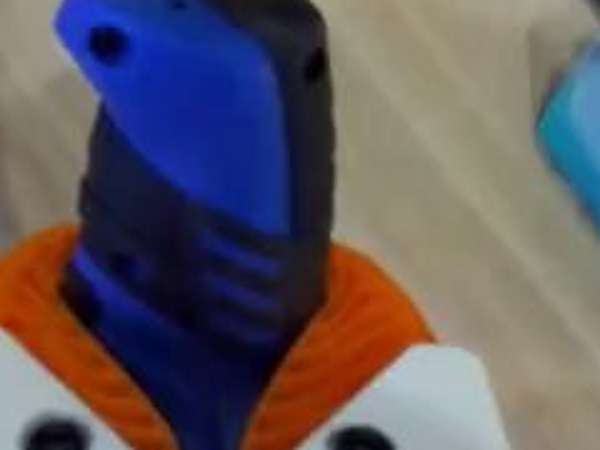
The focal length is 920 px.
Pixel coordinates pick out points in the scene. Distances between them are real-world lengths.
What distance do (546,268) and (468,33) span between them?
0.146 m

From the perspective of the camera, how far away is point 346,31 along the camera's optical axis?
18.69 inches

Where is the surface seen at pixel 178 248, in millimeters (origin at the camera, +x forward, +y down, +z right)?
(163, 4, -22)

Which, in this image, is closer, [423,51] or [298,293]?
[298,293]

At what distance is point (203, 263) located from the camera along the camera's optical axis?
0.163m

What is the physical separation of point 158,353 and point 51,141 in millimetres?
264

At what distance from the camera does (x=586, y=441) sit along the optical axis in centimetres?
58.5

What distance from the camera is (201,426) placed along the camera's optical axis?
6.62 inches

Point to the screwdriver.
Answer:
(196, 146)

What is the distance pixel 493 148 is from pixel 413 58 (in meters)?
0.072

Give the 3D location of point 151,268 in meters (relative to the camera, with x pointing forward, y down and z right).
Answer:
(0.165, 0.008, -0.027)

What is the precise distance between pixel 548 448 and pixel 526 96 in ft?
0.689

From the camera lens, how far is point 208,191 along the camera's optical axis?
0.522 ft

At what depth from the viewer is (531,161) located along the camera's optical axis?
21.25 inches

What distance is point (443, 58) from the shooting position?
504 millimetres

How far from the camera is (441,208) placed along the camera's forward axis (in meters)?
0.514
